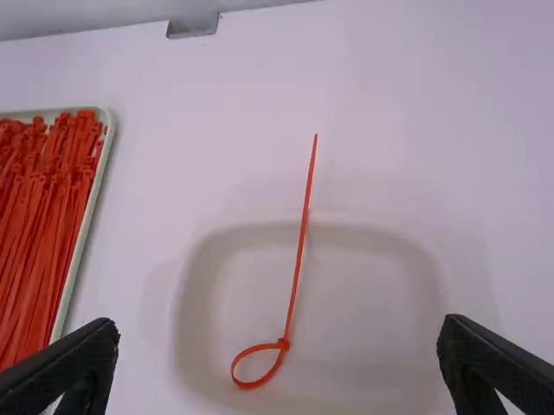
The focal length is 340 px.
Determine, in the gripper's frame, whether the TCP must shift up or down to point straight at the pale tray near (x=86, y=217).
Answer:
down
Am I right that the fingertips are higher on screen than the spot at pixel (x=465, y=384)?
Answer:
yes
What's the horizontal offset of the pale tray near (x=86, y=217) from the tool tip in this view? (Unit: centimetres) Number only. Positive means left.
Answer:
18.4
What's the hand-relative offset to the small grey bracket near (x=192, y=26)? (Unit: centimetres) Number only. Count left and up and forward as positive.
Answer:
(10.4, 9.6, 38.6)
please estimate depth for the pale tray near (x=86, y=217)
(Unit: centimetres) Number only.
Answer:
32.0
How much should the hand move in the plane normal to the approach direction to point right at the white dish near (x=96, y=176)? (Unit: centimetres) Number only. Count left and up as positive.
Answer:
(18.0, -4.1)
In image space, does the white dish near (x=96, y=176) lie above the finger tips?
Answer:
yes
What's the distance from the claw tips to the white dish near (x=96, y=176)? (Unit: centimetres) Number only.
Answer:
30.4
